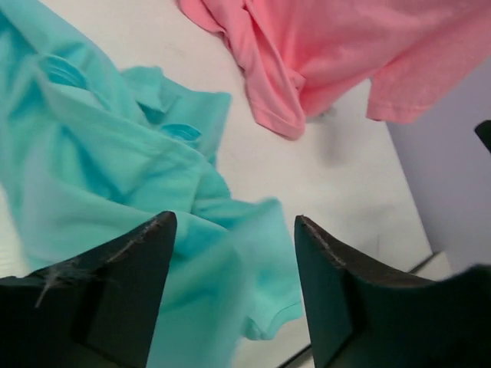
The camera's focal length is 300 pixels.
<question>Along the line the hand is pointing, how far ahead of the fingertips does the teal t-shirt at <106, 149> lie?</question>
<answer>5.3 cm</answer>
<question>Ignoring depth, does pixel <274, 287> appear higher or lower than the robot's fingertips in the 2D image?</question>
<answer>lower</answer>
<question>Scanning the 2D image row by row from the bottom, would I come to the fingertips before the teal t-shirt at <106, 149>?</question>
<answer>yes</answer>
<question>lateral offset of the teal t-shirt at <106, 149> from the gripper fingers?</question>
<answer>left: 8.1 cm</answer>
